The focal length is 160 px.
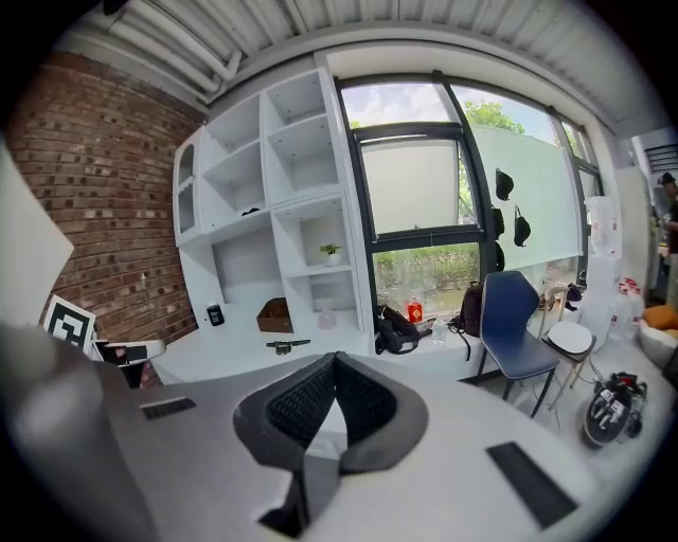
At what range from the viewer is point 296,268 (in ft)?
2.200

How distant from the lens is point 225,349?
52.7 centimetres

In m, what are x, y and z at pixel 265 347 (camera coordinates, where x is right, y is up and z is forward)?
(-0.272, -0.278, 0.531)

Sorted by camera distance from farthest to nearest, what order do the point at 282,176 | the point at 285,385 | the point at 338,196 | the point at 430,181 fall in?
the point at 430,181
the point at 282,176
the point at 338,196
the point at 285,385

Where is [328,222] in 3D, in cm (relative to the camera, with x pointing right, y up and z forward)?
(-5.2, 26.4, 81.9)

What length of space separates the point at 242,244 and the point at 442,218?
139.7 centimetres

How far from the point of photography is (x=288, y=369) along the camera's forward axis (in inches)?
3.27

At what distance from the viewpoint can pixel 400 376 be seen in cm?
7.3

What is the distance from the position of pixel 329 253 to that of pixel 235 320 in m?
0.727

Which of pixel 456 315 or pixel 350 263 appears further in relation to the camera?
pixel 456 315

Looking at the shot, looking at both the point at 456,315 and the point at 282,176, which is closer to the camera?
the point at 282,176

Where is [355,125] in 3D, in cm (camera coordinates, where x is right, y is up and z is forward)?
(12.6, 112.1, 95.6)

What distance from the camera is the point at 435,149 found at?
3.058ft

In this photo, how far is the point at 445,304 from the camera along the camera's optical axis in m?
1.139

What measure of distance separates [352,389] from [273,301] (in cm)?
75.1

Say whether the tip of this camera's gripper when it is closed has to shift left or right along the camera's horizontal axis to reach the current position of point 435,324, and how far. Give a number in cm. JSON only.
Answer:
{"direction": "right", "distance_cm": 61.5}

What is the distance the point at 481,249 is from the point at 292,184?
133.8 centimetres

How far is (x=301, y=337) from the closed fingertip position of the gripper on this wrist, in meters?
0.531

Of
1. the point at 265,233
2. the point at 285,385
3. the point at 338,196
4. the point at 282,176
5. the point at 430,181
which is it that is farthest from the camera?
the point at 430,181

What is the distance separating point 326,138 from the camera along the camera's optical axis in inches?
22.24

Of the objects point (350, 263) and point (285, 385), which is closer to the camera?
point (285, 385)

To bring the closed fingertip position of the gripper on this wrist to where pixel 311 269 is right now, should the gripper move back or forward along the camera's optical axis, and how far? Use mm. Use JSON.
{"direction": "forward", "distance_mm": 481}

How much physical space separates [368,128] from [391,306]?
134.8 cm

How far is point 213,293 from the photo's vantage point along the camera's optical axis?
87.7 cm

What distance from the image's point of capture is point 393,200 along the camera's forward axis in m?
1.047

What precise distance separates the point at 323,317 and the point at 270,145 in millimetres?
723

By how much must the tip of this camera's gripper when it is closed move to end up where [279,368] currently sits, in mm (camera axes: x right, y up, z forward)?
(-29, -5, -22)
